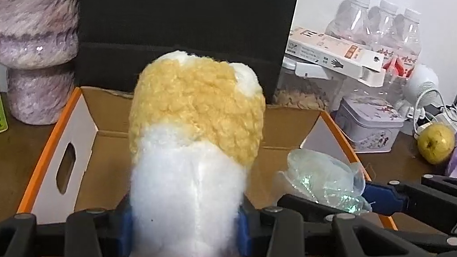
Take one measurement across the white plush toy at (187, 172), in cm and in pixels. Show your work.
Actual span ≈ 4.3 cm
Endpoints: (132, 168), (246, 178)
Apparent span = √((246 − 132)² + (178 − 168)²) = 114 px
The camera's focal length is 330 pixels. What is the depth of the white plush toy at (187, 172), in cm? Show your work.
Depth = focal length × actual span / apparent span = 330 × 4.3 / 114 = 12.4 cm
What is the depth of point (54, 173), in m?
0.292
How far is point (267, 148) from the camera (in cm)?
45.5
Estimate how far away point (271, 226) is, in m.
0.101
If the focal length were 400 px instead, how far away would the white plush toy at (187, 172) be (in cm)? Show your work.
Depth = focal length × actual span / apparent span = 400 × 4.3 / 114 = 15.1 cm
